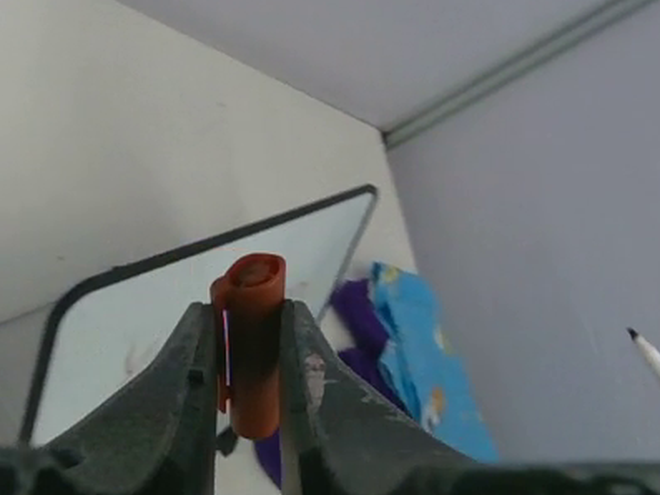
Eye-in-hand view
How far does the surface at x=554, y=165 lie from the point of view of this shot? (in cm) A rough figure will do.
about 95cm
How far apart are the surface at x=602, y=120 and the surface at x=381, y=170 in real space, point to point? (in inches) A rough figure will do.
about 11in
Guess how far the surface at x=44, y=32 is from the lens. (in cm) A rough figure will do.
about 61cm
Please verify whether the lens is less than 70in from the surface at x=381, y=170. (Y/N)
Y
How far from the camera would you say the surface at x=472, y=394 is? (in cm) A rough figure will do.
about 97cm
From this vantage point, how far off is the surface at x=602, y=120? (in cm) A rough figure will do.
about 92cm
